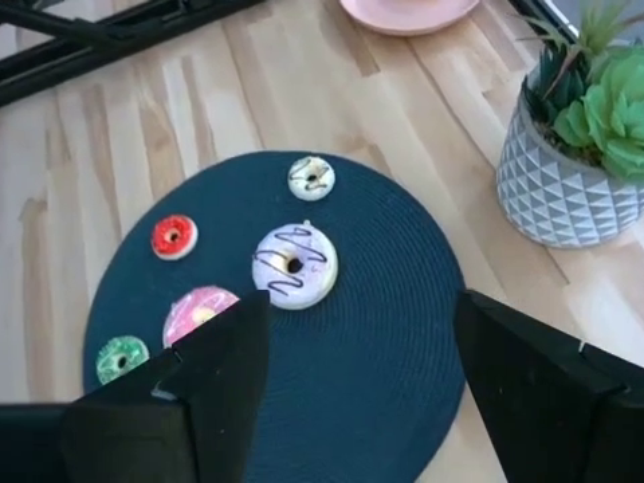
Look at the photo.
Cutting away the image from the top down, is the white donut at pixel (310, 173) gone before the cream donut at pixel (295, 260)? yes
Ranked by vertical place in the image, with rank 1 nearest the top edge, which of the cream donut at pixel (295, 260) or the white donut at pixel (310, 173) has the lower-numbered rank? the white donut
